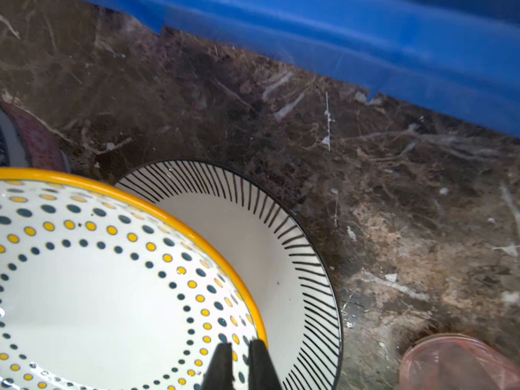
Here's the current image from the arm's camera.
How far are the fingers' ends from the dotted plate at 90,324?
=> 11.6 centimetres.
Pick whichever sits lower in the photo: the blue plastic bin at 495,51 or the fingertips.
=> The fingertips.
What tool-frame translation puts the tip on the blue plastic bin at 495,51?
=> Right by 6.4 centimetres; up by 9.1 centimetres; forward by 1.2 centimetres.
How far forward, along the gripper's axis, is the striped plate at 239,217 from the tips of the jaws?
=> 10.1 centimetres.
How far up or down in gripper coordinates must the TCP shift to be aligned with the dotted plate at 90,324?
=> Down by 4.6 centimetres.
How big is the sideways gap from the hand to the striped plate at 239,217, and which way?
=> Right by 0.1 centimetres.
